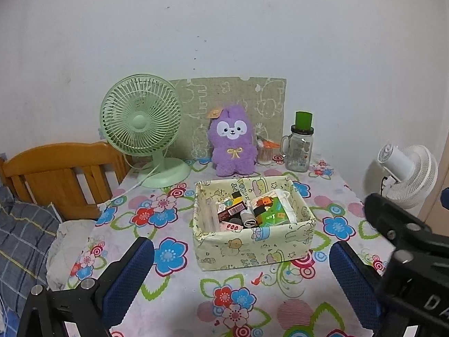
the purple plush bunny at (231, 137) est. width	12.2 centimetres
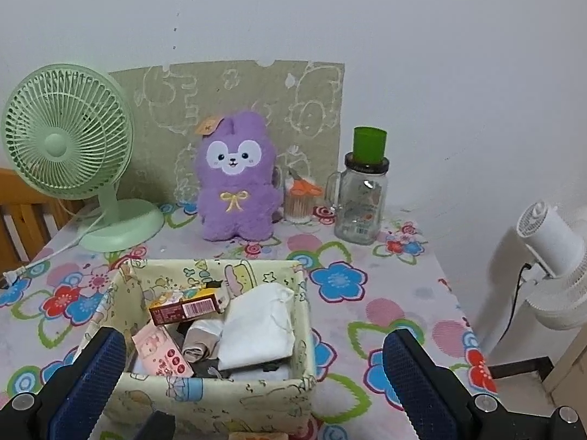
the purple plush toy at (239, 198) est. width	12.4 centimetres
